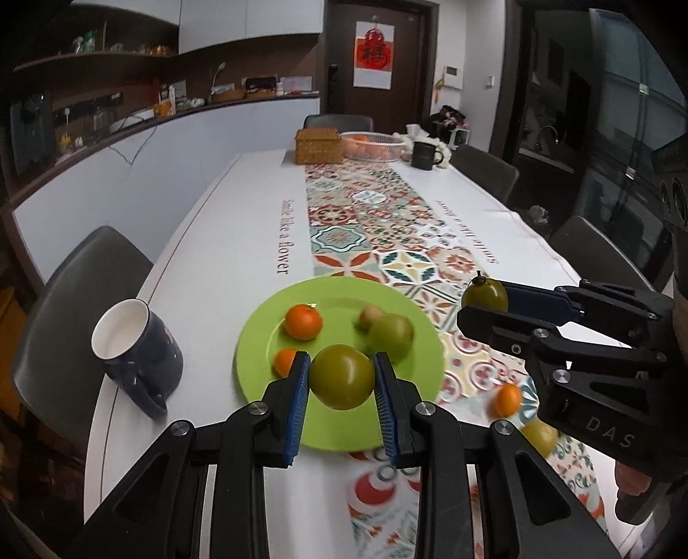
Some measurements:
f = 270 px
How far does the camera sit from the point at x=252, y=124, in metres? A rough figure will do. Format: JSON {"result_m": 1.50}
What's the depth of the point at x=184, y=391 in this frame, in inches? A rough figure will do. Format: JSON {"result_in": 9}
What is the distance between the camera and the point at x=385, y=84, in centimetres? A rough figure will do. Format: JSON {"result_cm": 175}
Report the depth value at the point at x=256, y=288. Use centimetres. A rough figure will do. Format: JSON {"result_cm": 36}
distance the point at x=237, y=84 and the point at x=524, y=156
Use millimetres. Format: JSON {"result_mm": 2329}
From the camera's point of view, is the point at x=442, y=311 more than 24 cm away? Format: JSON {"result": true}
